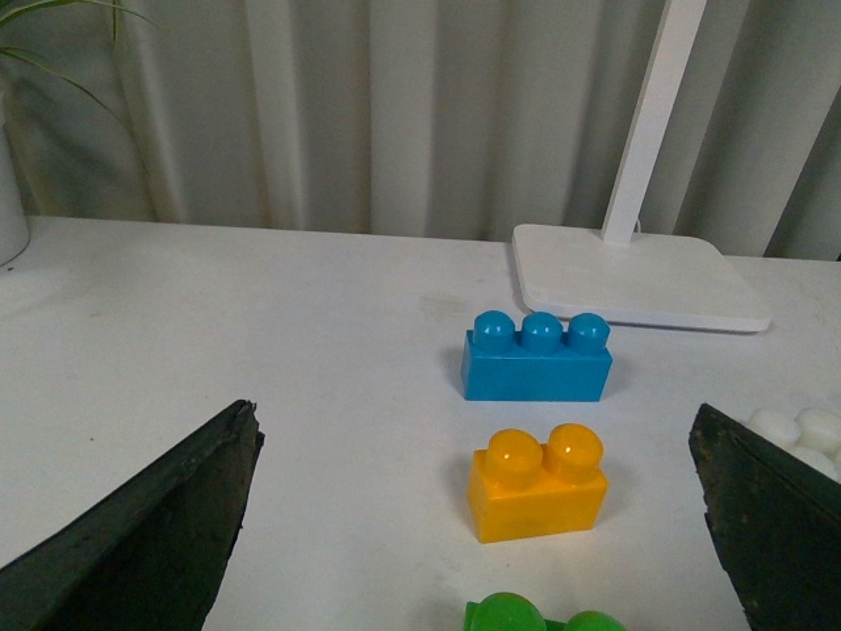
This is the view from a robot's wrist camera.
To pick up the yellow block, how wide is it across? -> 7.0 cm
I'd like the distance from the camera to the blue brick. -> 35.0 cm
